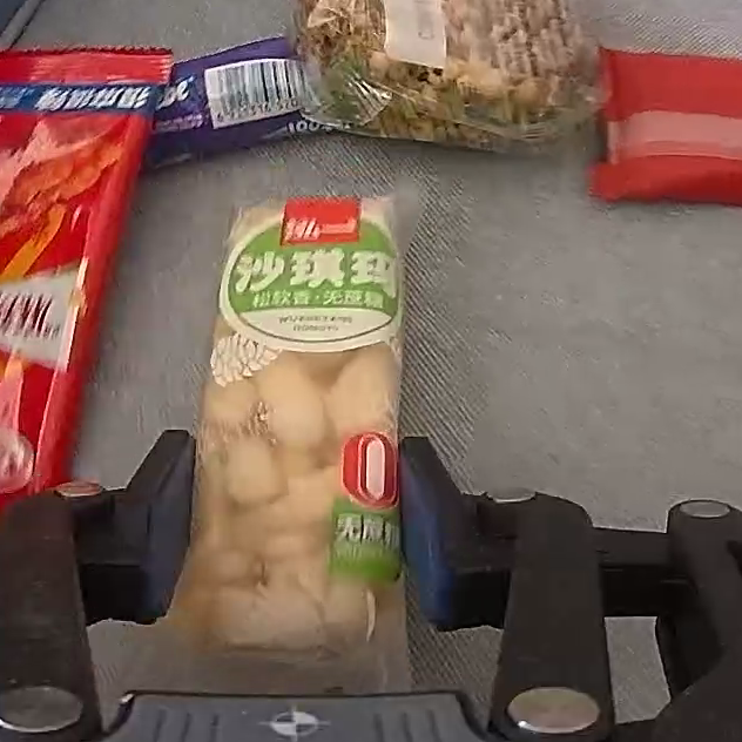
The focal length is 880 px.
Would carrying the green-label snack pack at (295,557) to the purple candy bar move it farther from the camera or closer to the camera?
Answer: farther
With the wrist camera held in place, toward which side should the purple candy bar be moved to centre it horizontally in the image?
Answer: right
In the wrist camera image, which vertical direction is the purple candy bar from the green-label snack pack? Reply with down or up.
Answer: up
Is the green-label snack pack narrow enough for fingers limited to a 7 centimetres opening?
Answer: Yes.
